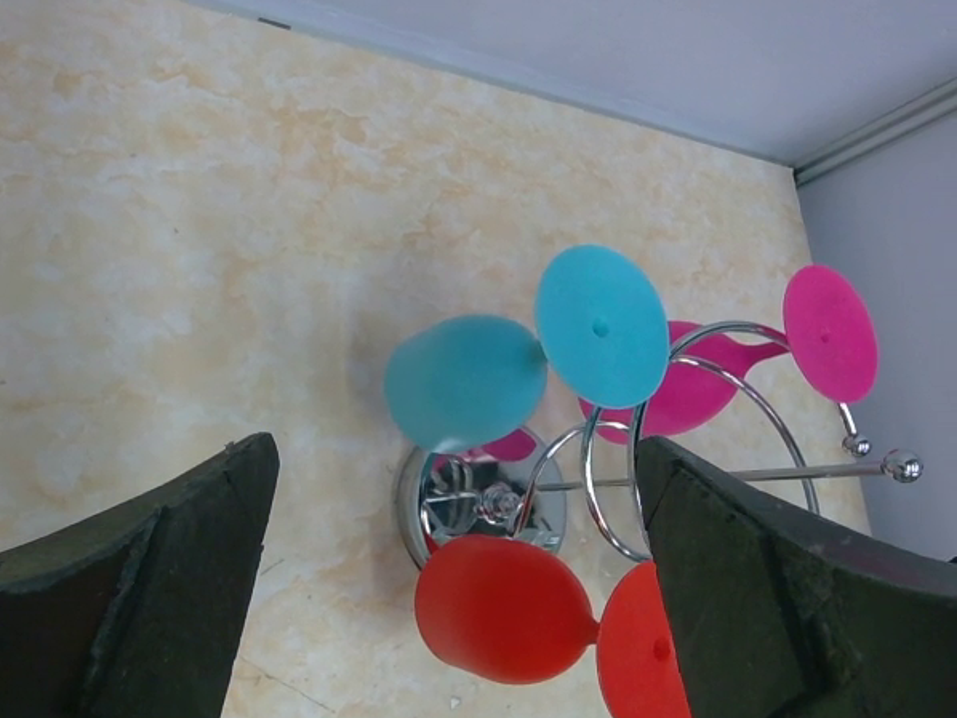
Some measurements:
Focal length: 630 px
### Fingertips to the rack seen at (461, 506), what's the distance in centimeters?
33.2cm

